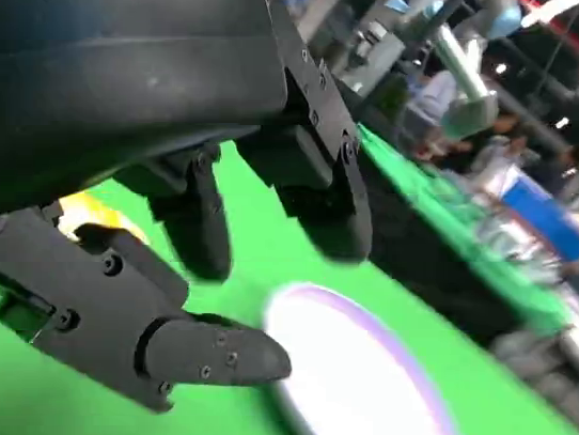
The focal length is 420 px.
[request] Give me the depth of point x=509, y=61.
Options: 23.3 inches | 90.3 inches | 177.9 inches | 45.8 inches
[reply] 177.9 inches
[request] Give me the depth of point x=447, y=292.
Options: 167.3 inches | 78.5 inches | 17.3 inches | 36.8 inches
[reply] 36.8 inches
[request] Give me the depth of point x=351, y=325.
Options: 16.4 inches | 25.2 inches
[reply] 16.4 inches
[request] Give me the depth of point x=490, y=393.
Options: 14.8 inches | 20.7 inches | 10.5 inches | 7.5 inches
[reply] 20.7 inches
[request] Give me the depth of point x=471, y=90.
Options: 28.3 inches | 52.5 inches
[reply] 52.5 inches
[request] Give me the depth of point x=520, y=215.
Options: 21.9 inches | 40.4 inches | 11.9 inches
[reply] 40.4 inches
